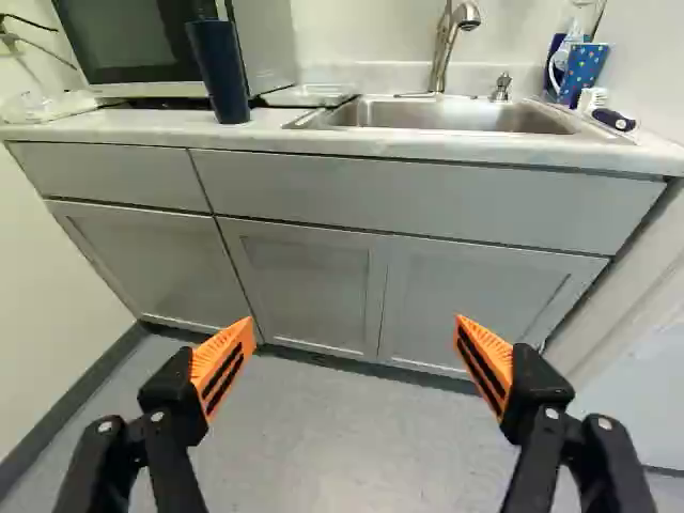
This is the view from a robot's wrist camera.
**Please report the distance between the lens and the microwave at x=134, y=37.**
about 59.5 cm

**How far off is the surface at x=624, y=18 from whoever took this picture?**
about 55.6 cm

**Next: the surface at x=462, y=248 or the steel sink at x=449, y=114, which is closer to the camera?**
the surface at x=462, y=248

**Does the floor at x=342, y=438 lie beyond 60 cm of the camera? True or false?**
true

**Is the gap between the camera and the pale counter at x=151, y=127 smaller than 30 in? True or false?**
true

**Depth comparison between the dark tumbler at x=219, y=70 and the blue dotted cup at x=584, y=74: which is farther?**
the blue dotted cup

